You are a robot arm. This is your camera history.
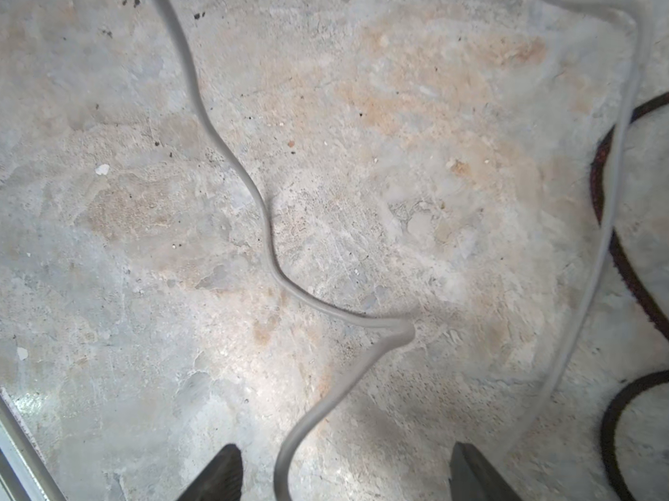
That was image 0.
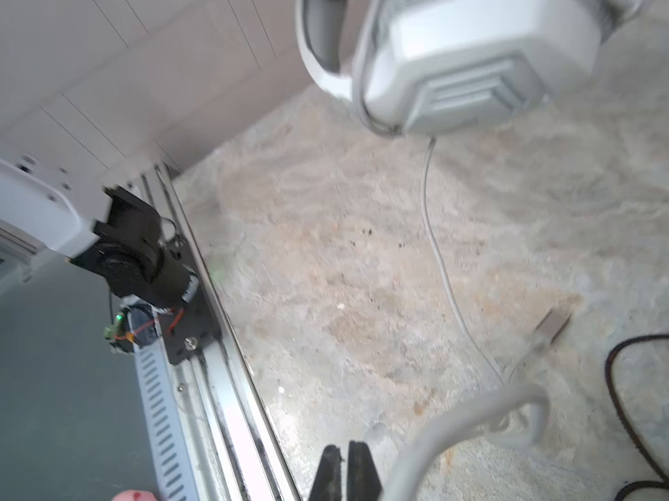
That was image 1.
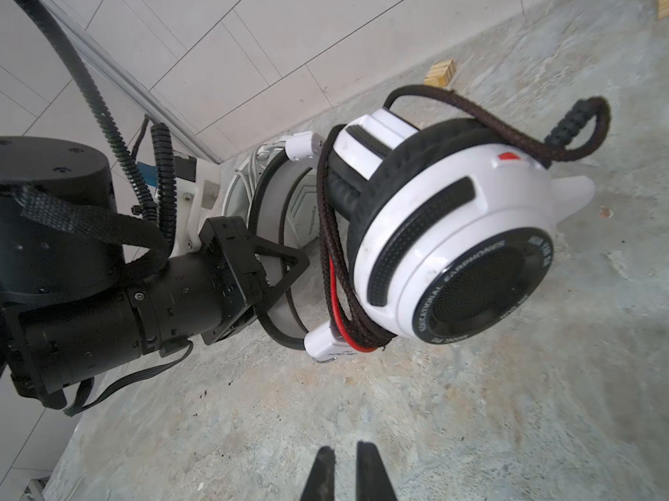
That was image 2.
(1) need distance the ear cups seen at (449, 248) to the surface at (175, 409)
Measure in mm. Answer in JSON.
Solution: {"value_mm": 452}
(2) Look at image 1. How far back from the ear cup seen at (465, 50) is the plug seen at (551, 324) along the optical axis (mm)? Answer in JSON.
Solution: {"value_mm": 151}
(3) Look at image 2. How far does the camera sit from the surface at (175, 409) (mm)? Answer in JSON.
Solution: {"value_mm": 431}
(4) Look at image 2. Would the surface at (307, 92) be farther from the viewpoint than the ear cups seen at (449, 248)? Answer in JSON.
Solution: {"value": true}
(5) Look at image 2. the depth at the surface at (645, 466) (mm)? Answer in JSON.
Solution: {"value_mm": 155}
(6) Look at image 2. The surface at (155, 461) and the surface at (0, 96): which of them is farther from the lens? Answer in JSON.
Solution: {"value": "surface at (0, 96)"}
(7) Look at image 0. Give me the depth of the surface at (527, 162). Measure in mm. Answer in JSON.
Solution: {"value_mm": 151}
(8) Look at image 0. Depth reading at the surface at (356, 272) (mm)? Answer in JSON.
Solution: {"value_mm": 158}
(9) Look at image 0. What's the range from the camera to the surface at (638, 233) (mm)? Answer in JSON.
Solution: {"value_mm": 135}
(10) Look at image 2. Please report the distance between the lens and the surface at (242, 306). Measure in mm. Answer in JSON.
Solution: {"value_mm": 220}
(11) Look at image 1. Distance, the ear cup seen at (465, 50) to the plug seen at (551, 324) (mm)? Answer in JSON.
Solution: {"value_mm": 263}
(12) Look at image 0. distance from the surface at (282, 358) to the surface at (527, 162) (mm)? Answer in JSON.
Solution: {"value_mm": 146}
